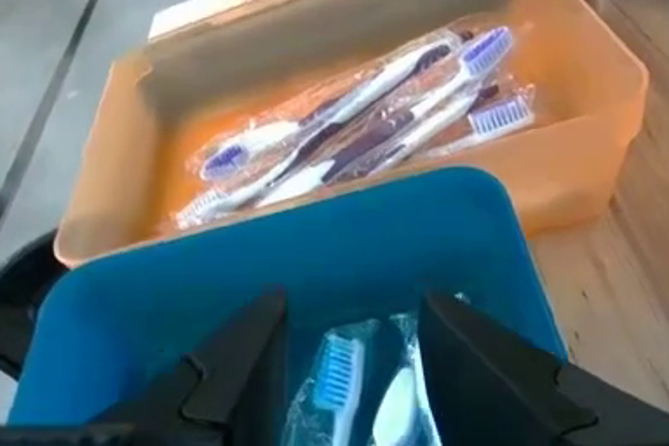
Say the move that gets the fingers lined up with the orange bin at pixel (582, 35). Answer: 10.9 centimeters right and 4.9 centimeters up
what depth is the orange bin at pixel (582, 35) at Answer: About 24.2 centimeters
